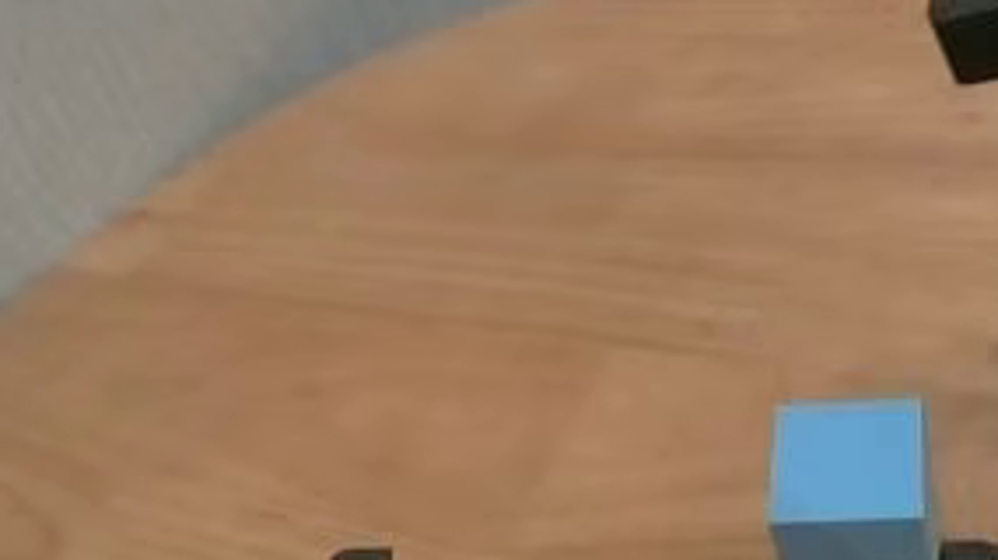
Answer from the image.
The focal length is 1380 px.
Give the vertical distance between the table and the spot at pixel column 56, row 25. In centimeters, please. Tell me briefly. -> It's 7.4 cm up.
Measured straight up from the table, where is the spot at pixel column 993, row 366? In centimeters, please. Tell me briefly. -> Its height is 0.0 cm.
